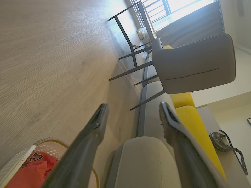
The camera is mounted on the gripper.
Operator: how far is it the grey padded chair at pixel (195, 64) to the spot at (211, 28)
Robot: 2979 millimetres
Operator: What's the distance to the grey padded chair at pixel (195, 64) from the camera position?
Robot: 876 millimetres
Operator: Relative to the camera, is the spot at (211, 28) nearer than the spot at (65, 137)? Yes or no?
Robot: No
